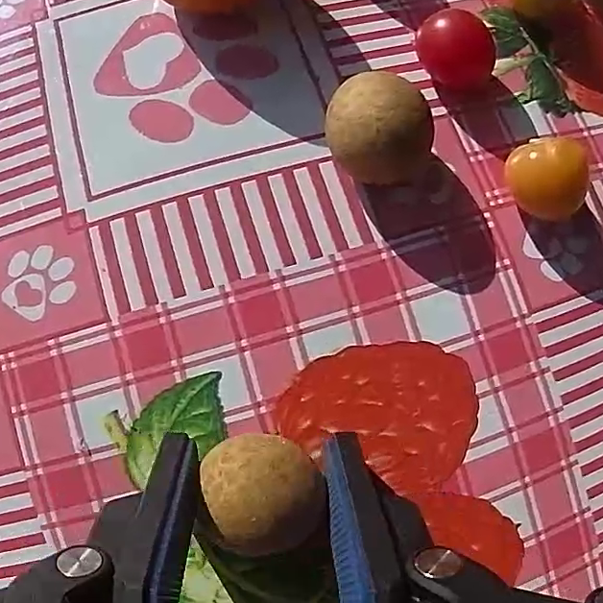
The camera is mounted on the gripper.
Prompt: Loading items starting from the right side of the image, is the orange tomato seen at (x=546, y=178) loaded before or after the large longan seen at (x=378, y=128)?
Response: Before

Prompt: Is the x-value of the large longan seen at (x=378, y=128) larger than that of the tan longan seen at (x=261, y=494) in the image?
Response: Yes

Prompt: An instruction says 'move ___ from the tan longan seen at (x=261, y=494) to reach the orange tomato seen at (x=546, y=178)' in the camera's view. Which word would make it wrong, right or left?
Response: Left

